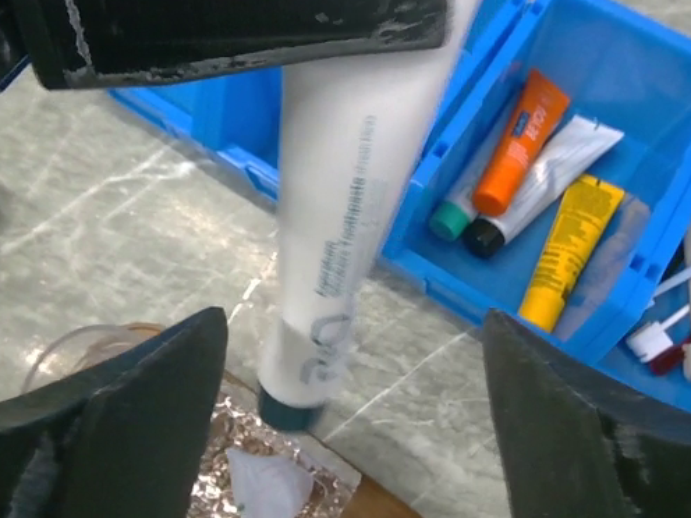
Input: How much depth separates the toothpaste @ 332,229 from the yellow tube @ 567,251 (cm)?
Output: 26.6 cm
Input: Please tell me whether the orange tube @ 520,132 or pixel 201,347 is farther from the camera.
Output: the orange tube @ 520,132
Input: Given 100 cm, is the white tube @ 548,181 nearer the camera than that?
Output: yep
Input: Is pixel 351,177 less than 26 cm out from the lens?
Output: yep
Input: Tell me how far into the scene pixel 273,268 sits, measured from the camera. Answer in cm.
Output: 45.2 cm
Input: which is deeper pixel 424,92 or pixel 29,173
Output: pixel 29,173
Input: Estimate how far the toothpaste @ 332,229 lies from pixel 49,219 in the physical scene. Answer in cm.
Output: 40.9 cm
Input: What's the camera depth reading for pixel 49,219 (cm)?
Output: 47.5 cm
